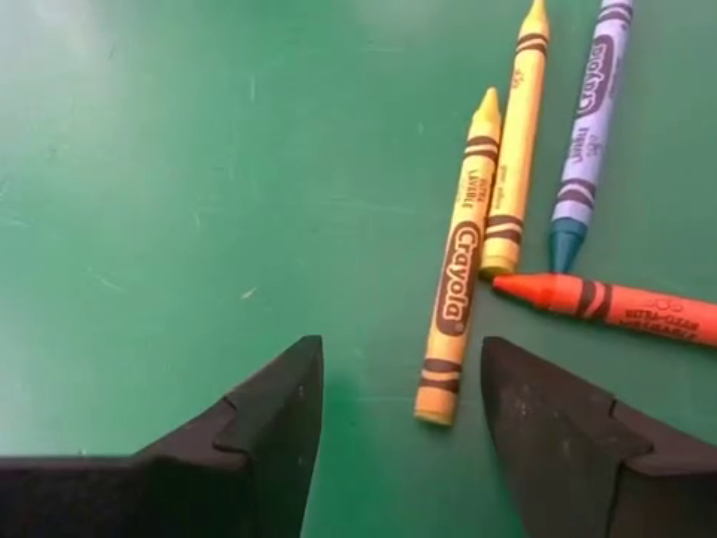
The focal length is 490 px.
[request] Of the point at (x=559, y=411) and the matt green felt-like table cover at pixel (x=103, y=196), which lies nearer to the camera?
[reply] point at (x=559, y=411)
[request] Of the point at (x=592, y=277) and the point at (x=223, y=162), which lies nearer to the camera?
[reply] point at (x=592, y=277)
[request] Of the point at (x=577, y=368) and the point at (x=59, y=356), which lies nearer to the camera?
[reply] point at (x=577, y=368)
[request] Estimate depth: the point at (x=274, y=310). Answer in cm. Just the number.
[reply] 12
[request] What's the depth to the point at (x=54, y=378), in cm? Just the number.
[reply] 13
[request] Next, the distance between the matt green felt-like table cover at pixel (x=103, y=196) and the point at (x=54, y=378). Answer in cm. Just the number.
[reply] 6
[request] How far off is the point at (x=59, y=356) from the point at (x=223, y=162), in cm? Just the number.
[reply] 7
